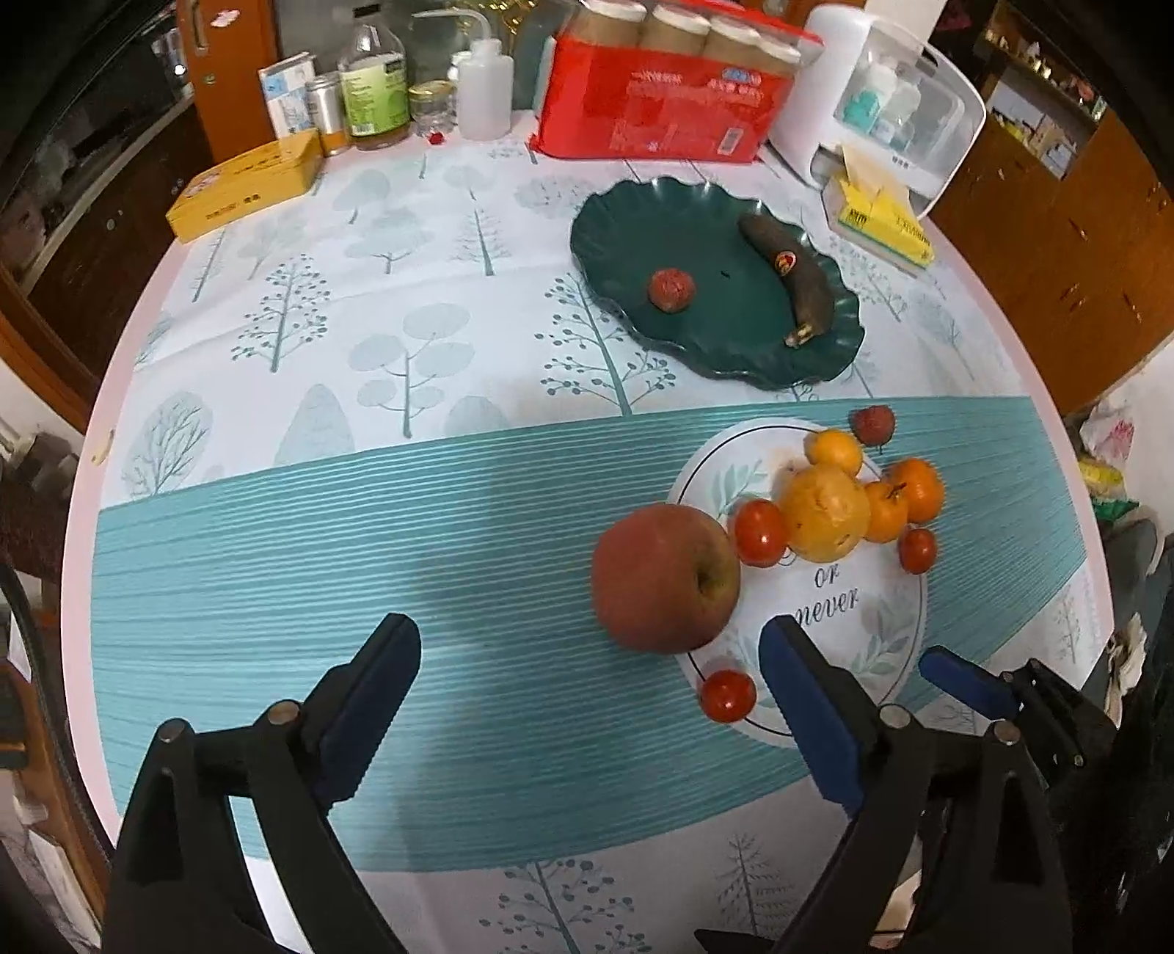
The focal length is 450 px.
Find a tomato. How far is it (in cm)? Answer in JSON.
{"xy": [727, 696], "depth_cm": 19.0}
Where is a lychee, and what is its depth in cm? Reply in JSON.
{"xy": [670, 288], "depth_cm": 27.6}
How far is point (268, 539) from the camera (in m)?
0.21
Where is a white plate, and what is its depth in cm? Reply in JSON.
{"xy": [866, 624], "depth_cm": 23.4}
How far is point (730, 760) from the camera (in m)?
0.20
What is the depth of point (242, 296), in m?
0.27
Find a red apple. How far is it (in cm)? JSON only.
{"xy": [665, 578], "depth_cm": 17.2}
